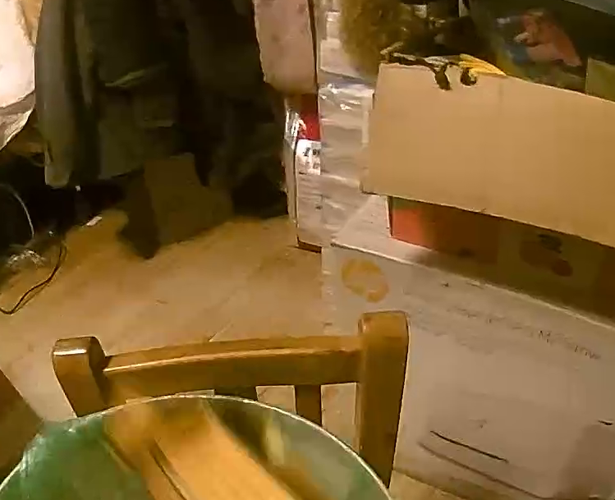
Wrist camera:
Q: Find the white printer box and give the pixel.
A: x=530, y=396
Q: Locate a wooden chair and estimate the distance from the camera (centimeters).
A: x=234, y=359, 33.7 cm
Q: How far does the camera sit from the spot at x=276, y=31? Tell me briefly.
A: The depth is 106.4 cm.
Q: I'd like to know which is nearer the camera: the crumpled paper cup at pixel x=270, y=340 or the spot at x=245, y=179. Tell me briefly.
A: I can't find the crumpled paper cup in this picture.
